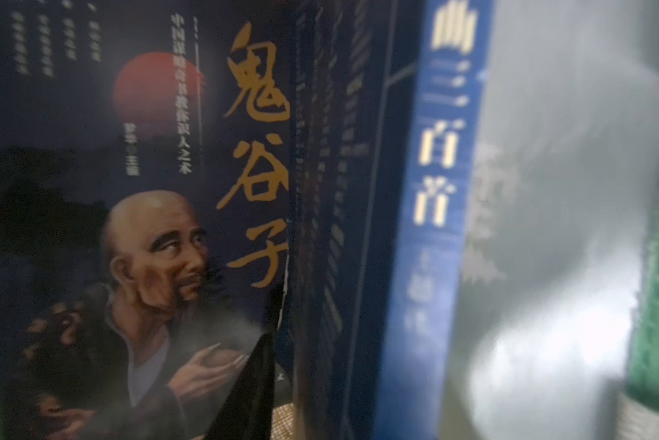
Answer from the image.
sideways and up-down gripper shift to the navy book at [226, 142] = 4.4 centimeters left / 3.5 centimeters up
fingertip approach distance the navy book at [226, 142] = 7.6 centimeters
